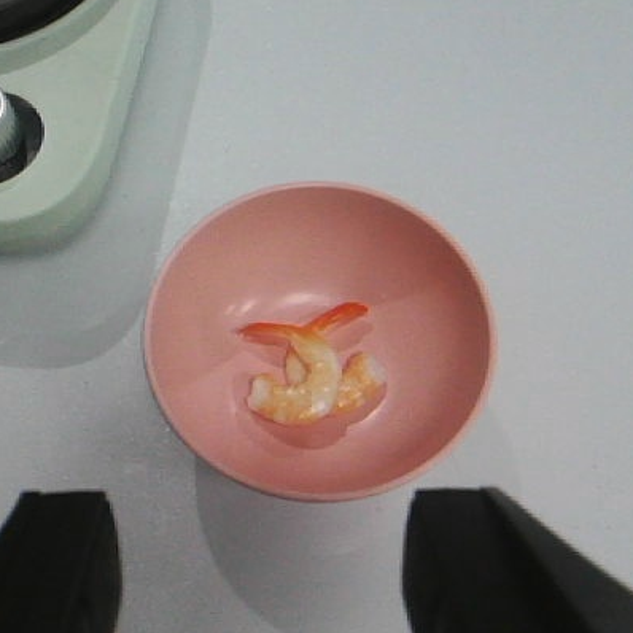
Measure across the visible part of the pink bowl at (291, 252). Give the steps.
Physical size ≈ 13.3 cm
Edges: (143, 341), (493, 341)
Size in the image = 493 − 143 = 350 px
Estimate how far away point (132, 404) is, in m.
0.35
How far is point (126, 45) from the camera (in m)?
0.37
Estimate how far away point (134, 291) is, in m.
0.38
